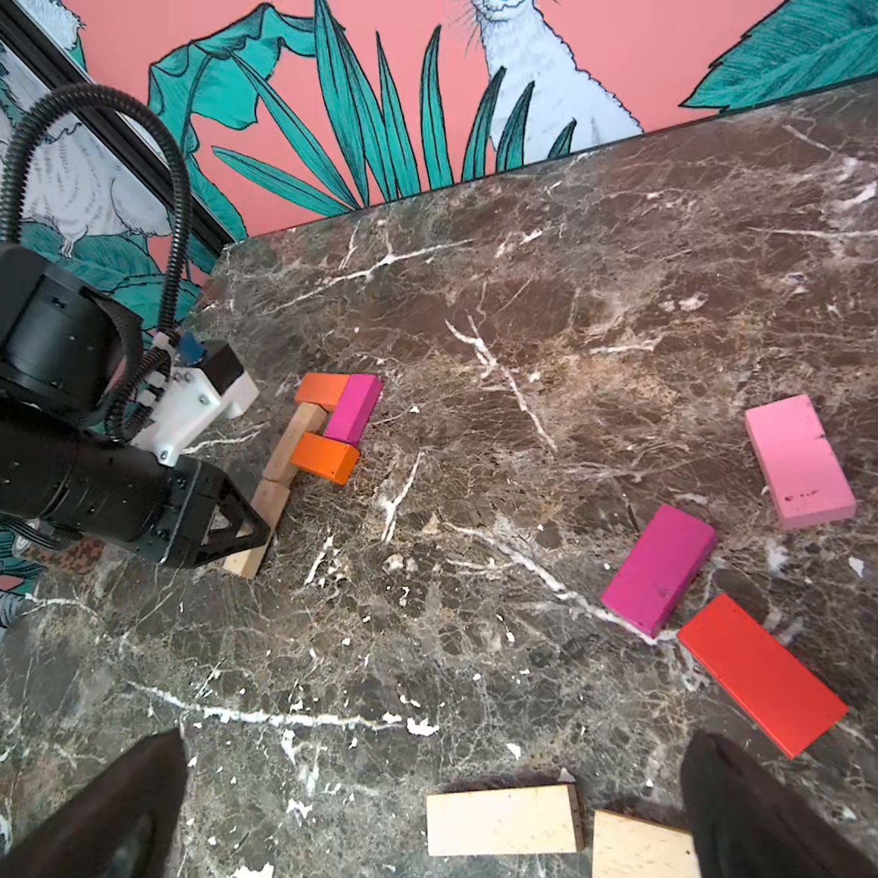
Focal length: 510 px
How long is it, the pink block at (810, 490)? Give it in mm. Number only. Answer: 62
What distance is the pink block at (810, 490) from the camera at? Give it in mm. Number only. Answer: 242
How far does the pink brick at (361, 392) lie from the point of view of this shot? Give it in mm. Number only. Answer: 437
